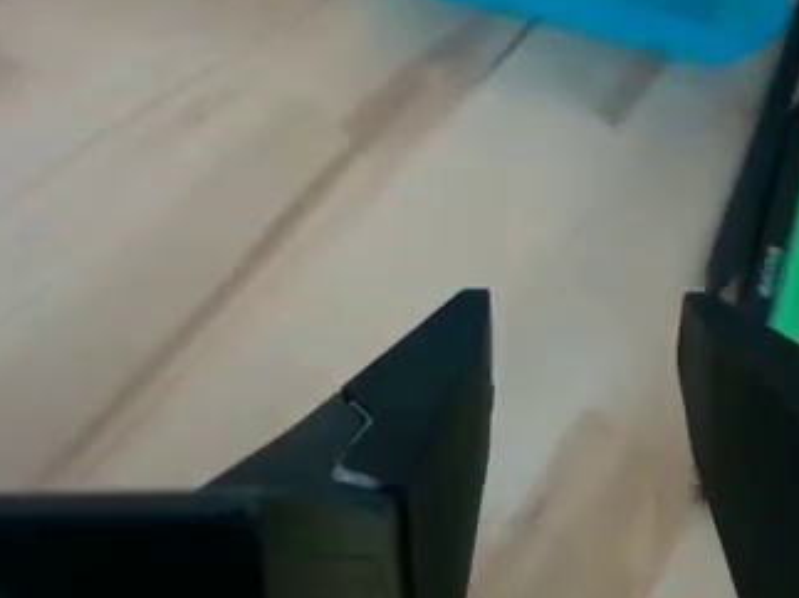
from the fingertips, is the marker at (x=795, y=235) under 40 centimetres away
Yes.
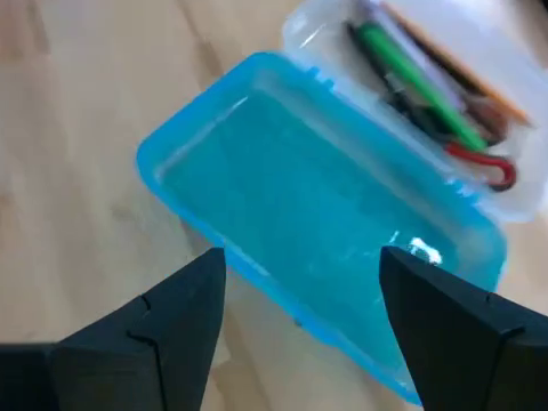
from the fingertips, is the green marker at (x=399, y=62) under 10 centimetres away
No.
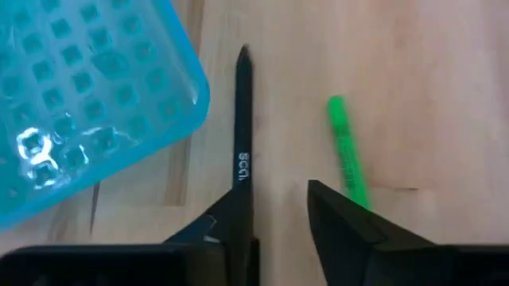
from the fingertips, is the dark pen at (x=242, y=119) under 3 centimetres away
No.
